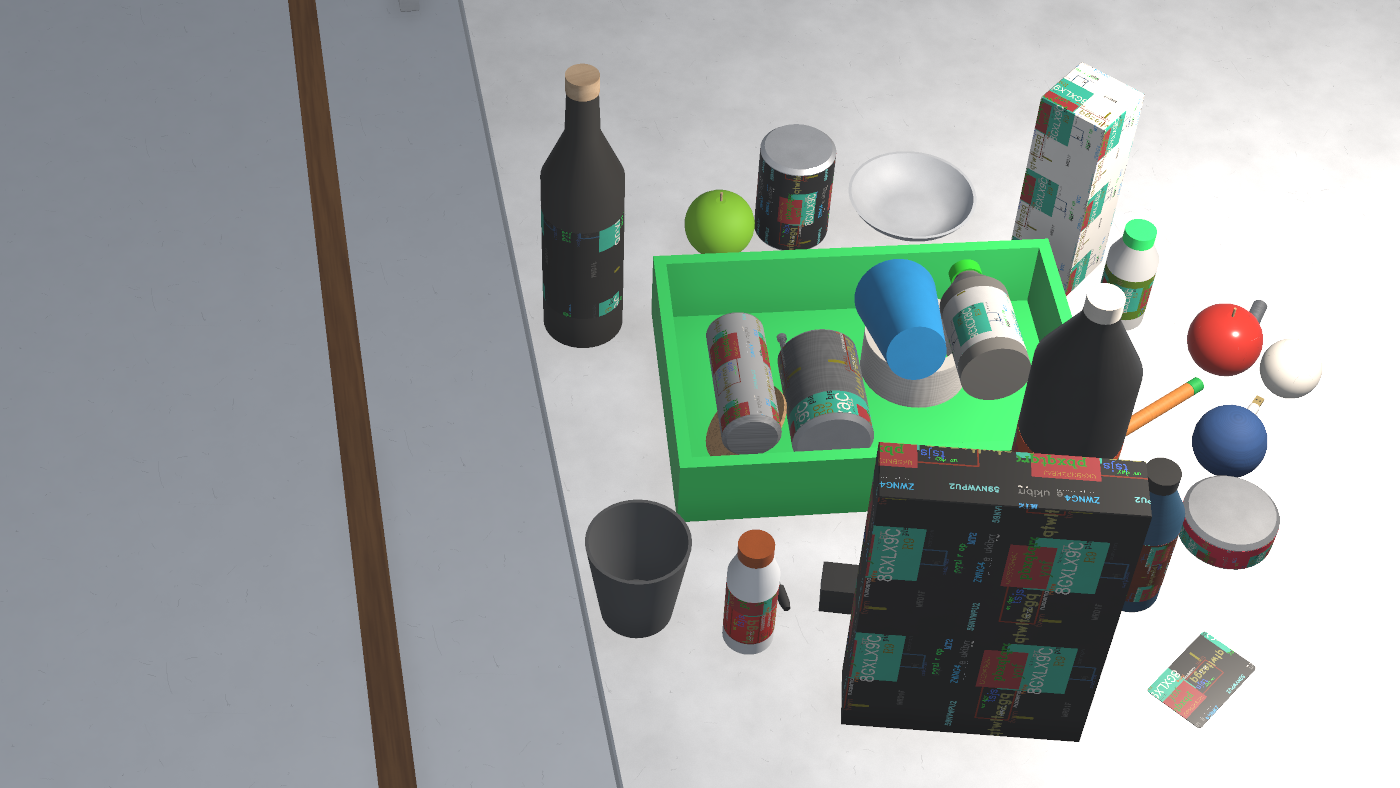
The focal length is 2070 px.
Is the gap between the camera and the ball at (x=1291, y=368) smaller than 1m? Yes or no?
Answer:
No.
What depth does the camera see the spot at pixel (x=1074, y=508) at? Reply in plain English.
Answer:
The range from the camera to the spot at pixel (x=1074, y=508) is 1.48m.
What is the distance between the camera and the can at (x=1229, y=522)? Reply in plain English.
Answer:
From where the picture was taken, the can at (x=1229, y=522) is about 1.81m away.
